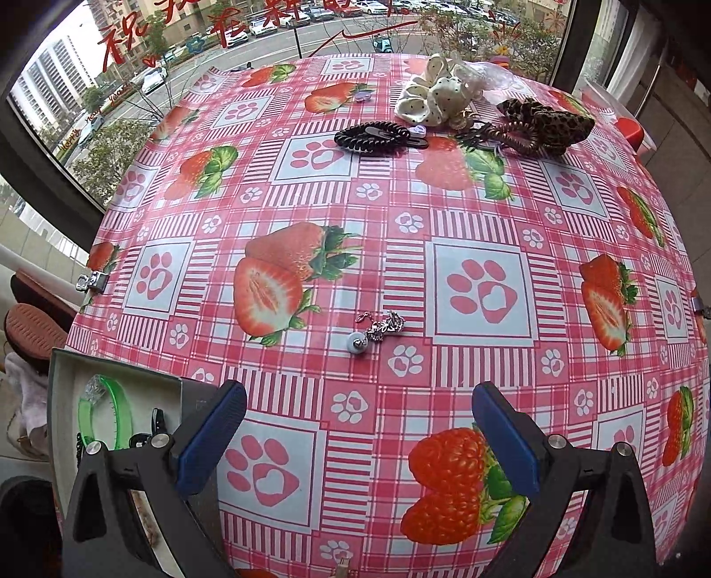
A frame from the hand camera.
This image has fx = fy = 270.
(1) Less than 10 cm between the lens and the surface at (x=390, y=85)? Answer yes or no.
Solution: no
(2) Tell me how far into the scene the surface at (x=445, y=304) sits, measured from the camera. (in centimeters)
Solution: 16.3 cm
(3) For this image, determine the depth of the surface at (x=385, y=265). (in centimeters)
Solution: 17.6 cm
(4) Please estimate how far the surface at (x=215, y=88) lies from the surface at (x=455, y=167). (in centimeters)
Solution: 42.9 cm
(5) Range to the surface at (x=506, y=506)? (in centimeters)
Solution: 11.5 cm
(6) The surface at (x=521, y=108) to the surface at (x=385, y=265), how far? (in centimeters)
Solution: 24.1 cm
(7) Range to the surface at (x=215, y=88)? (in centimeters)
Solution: 31.2 cm
